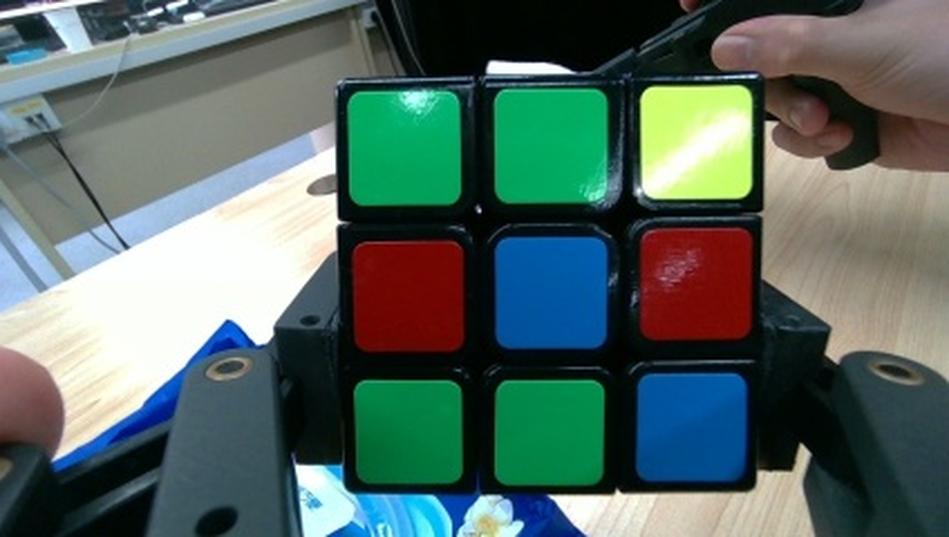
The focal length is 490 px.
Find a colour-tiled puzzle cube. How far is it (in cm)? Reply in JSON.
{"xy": [551, 195], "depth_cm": 7.0}
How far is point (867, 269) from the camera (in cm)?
25.9
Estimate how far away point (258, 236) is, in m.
0.410
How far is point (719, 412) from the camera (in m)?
0.070
